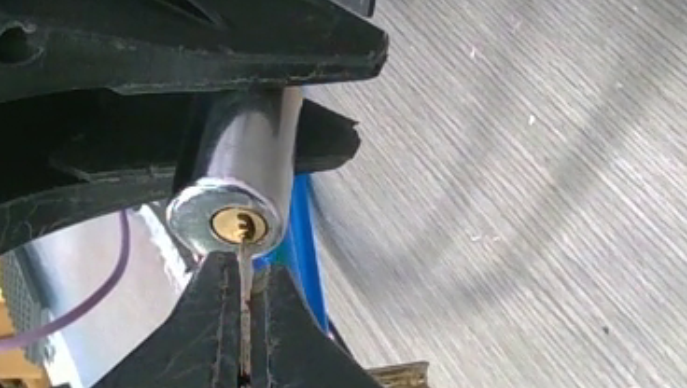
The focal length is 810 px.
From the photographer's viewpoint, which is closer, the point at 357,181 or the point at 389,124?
the point at 389,124

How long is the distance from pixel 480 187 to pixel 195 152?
0.17 metres

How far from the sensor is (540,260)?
29.6 centimetres

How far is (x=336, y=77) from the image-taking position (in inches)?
7.03

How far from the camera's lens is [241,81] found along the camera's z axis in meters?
0.17

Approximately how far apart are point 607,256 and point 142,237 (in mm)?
412

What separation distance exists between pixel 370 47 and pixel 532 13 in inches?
4.47

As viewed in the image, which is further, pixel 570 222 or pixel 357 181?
pixel 357 181

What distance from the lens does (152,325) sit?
63.0cm

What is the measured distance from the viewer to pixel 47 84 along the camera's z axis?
6.08 inches

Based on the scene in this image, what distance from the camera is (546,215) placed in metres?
0.29

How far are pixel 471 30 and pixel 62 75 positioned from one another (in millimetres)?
180

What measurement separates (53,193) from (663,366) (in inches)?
7.63

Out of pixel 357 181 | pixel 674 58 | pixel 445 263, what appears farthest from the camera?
pixel 357 181

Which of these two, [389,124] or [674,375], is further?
[389,124]

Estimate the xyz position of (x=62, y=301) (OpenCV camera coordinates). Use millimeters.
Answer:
(-306, 116, 852)

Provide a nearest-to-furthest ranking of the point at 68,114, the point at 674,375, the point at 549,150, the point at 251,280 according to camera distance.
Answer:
the point at 251,280
the point at 68,114
the point at 674,375
the point at 549,150

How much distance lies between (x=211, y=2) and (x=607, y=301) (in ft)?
0.56

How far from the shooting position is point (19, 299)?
0.94 metres

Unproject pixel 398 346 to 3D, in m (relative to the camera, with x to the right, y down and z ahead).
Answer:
(0.024, 0.069, 0.374)

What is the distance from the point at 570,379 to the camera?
0.30 m

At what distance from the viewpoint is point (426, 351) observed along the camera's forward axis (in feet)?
1.18

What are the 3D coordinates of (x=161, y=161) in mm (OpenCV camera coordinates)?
(-43, -8, 186)
